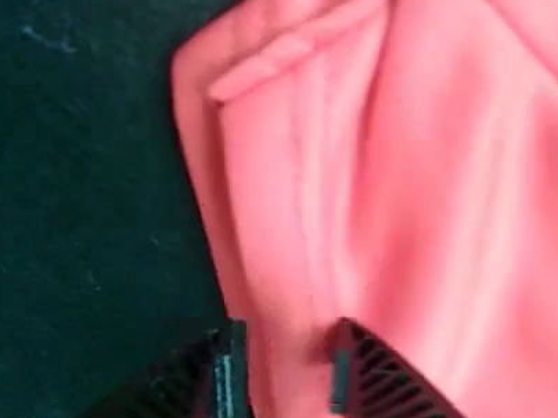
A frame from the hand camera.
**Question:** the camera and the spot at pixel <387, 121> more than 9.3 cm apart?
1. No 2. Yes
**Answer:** 2. Yes

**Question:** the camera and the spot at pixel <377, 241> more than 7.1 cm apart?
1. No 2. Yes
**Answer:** 2. Yes

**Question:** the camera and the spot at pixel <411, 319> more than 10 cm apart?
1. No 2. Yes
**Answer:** 2. Yes

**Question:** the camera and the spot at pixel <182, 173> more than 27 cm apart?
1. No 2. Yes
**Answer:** 1. No

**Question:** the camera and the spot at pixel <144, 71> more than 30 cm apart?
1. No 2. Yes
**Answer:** 1. No

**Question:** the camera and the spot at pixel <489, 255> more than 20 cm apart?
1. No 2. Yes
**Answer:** 1. No

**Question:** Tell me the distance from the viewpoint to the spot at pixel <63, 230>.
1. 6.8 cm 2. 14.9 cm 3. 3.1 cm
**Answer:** 2. 14.9 cm

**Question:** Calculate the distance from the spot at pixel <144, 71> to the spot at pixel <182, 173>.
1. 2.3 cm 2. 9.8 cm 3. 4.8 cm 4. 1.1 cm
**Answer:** 1. 2.3 cm

